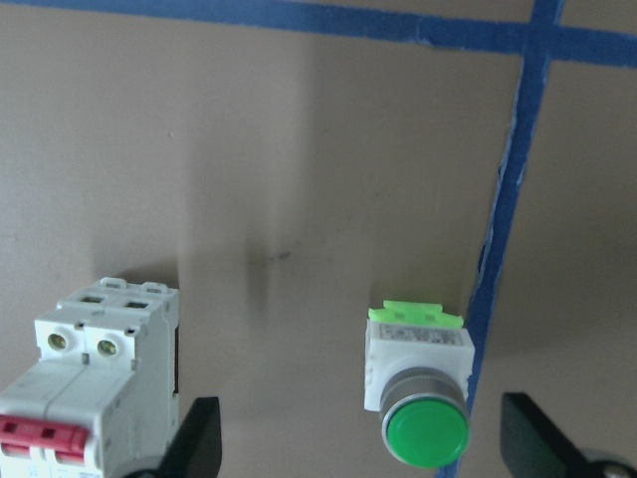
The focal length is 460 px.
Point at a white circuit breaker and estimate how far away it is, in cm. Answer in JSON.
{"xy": [84, 377], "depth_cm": 15.3}
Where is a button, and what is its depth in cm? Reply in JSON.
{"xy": [416, 383], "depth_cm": 14.4}
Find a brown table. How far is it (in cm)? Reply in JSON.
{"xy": [299, 150], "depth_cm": 17.5}
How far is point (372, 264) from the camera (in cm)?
18.7
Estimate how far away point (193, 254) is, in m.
0.191
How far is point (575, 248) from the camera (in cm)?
18.0
